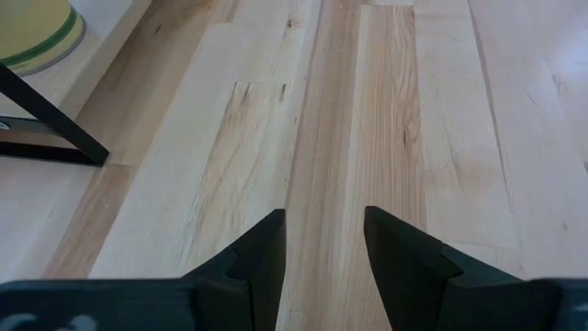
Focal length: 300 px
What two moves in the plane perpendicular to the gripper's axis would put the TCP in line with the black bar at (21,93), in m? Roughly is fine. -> 0.14 m to the left, 0.04 m up
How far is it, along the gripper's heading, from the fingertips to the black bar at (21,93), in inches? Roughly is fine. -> ~2 in
